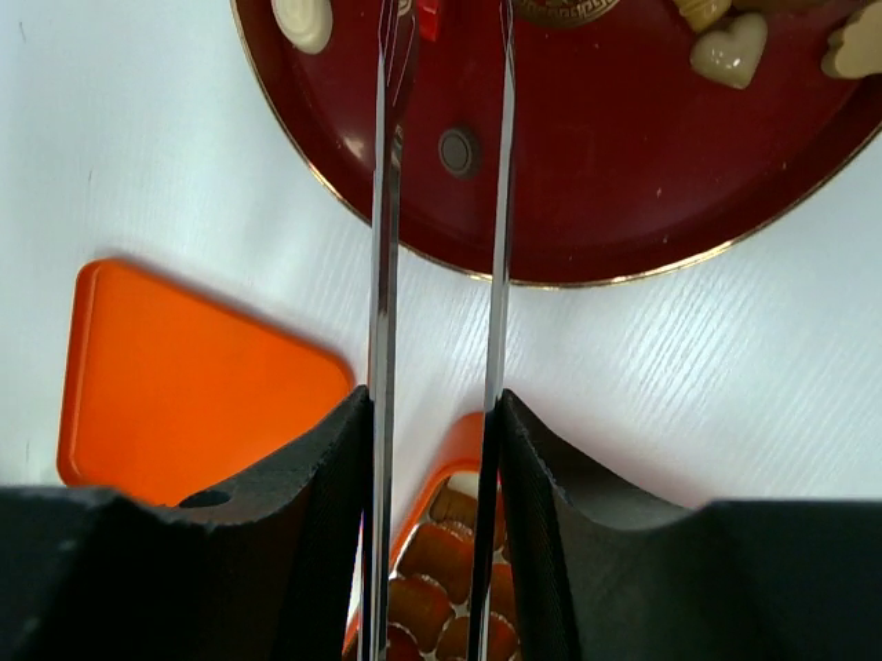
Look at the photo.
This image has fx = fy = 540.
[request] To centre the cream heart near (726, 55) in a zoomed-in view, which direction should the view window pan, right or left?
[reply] right
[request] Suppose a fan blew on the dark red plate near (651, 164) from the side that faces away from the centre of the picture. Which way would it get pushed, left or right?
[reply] left
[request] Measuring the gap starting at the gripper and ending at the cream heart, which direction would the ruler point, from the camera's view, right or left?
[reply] right
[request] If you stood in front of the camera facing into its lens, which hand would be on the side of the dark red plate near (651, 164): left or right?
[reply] left
